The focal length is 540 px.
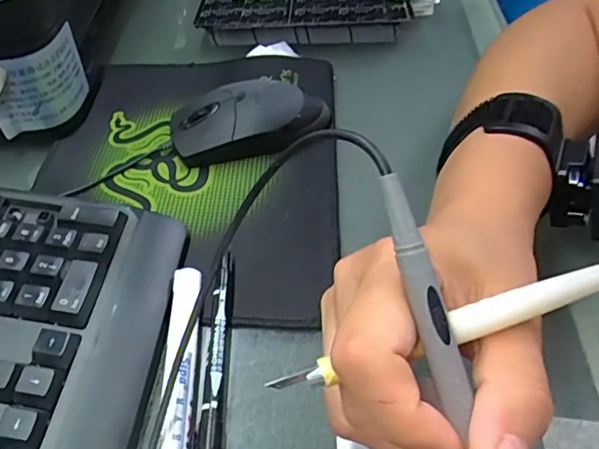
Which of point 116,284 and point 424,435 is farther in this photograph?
point 116,284

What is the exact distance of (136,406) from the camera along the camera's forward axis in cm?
25.6

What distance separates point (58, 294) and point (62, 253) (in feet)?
0.088

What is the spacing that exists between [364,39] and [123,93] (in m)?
0.218

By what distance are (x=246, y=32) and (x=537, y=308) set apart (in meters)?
0.364

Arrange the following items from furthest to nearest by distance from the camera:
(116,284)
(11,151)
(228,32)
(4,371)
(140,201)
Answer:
(228,32)
(11,151)
(140,201)
(116,284)
(4,371)

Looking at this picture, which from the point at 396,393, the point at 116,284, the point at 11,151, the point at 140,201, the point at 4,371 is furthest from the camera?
the point at 11,151

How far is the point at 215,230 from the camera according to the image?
0.337 meters

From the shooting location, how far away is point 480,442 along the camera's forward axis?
0.536ft

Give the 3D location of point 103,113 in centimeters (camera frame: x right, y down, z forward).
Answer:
(-15.9, -9.0, 41.9)

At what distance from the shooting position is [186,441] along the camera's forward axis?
24.5 centimetres

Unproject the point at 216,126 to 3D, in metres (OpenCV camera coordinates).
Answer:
(-0.057, -0.066, 0.361)

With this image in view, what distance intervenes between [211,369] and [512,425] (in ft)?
0.476

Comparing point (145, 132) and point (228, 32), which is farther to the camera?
point (228, 32)

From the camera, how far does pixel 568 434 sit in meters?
0.266

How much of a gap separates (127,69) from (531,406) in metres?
0.406

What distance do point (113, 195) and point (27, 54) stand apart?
111 millimetres

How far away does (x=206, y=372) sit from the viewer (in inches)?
10.62

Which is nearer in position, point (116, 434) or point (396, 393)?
point (396, 393)

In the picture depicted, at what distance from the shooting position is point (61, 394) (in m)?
0.246

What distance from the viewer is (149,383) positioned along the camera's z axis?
26.7 centimetres

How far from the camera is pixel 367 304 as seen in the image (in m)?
0.173

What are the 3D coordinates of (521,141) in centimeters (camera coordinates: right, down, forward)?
(10.8, -4.2, 28.3)
